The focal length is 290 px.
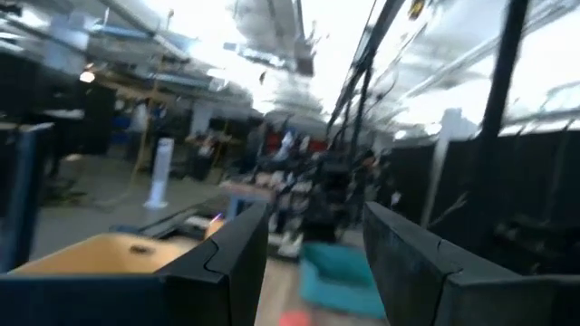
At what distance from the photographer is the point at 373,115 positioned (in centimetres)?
413.6

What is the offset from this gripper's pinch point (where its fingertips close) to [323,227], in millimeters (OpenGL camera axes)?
(70, -137, -628)

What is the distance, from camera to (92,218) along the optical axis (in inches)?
115.25

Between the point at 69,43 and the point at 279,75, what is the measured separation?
2961mm

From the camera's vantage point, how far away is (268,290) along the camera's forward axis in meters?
0.59

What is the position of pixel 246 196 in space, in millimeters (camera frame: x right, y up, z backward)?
(-283, -195, -1817)

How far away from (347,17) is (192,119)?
2.96 metres

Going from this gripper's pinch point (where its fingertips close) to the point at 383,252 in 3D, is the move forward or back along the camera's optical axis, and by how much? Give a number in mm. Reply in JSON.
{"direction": "back", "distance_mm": 22}

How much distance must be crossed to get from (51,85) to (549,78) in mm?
4994

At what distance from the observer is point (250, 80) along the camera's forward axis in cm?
485.0

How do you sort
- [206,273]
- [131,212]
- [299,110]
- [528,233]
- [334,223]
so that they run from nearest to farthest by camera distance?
[206,273] < [334,223] < [528,233] < [131,212] < [299,110]

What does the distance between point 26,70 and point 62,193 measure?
135.0 cm

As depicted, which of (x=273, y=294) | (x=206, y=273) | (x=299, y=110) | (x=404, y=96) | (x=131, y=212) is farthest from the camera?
(x=299, y=110)

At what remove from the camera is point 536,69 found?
2.55 metres

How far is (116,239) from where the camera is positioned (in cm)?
50.3

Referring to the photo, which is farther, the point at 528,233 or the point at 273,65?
the point at 273,65

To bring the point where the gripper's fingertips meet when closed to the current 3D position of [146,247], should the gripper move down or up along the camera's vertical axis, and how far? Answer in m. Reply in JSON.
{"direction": "down", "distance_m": 0.125}

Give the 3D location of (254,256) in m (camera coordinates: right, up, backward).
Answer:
(-0.010, -0.025, -0.079)

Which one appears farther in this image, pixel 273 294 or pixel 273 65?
pixel 273 65

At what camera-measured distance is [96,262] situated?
47.5cm

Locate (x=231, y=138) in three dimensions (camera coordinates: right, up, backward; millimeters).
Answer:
(-1018, 461, -4963)

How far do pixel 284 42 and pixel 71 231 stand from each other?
326.7 cm

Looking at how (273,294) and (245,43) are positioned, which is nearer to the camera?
(273,294)

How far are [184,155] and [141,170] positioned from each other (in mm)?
705

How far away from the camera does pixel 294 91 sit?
4757mm

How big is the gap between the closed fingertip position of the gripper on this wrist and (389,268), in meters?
0.03

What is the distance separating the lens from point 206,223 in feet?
2.96
